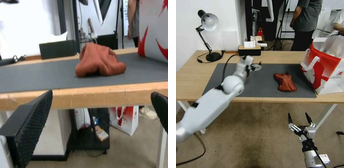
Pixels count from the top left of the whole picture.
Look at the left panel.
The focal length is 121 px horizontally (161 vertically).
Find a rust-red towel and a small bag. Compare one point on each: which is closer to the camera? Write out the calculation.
Rust-red towel: at (99, 60), depth ≈ 30.1 cm
Small bag: at (124, 118), depth ≈ 136.9 cm
Depths: 30.1 < 136.9
Closer to the camera: rust-red towel
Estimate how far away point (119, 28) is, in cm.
269.7
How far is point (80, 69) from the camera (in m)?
0.312
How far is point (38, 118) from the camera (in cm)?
9.3
